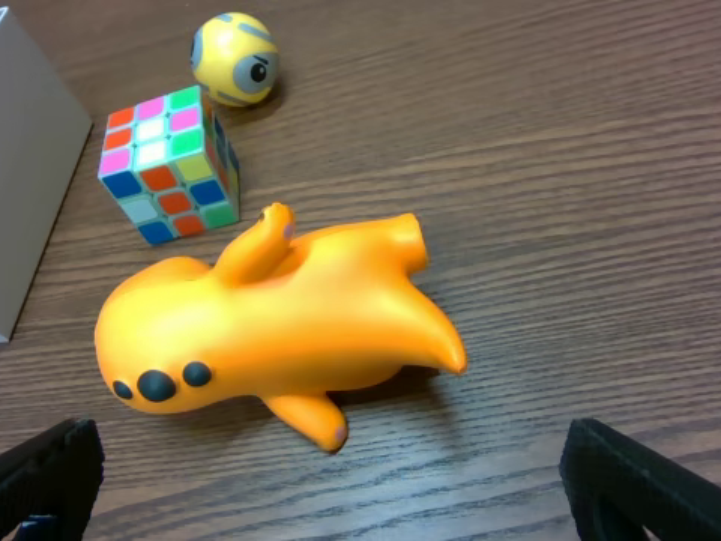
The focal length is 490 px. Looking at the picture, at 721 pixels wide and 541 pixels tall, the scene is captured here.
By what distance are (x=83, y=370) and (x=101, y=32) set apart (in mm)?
373

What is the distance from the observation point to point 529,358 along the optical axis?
0.206m

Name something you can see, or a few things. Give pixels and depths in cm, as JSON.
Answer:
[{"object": "colour cube", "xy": [168, 163], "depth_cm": 23.4}, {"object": "yellow eye ball", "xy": [236, 59], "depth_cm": 29.6}, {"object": "orange rubber toy", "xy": [269, 331], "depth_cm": 17.3}]

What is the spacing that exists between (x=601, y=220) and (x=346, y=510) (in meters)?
0.174

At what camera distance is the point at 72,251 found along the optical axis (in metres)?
0.287

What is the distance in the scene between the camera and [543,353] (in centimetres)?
20.6

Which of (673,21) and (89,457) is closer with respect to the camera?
(89,457)

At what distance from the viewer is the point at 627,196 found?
0.244 m

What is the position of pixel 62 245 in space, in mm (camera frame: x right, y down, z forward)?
(-188, -16, 292)

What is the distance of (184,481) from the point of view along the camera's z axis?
199mm

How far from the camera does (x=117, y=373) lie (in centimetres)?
17.3

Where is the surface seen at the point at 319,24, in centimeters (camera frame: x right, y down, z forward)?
(-3.4, -19.6, 38.6)

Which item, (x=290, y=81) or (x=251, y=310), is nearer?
(x=251, y=310)

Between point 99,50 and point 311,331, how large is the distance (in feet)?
1.347

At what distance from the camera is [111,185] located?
9.33 inches

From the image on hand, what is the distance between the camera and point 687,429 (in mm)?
183

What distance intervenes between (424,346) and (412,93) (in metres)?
0.207

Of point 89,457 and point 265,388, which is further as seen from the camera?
point 265,388
